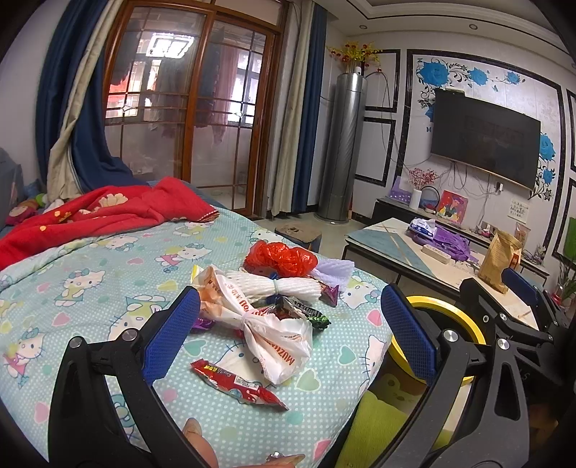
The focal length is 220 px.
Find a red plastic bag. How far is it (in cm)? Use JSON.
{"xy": [292, 262], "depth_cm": 36.4}
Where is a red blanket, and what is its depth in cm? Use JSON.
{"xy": [108, 210], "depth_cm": 45.6}
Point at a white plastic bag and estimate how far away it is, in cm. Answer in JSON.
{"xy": [280, 345], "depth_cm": 20.8}
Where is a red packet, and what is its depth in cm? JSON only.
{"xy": [247, 392], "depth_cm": 17.3}
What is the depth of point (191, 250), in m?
0.456
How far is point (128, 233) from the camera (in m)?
0.472
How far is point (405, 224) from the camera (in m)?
1.395
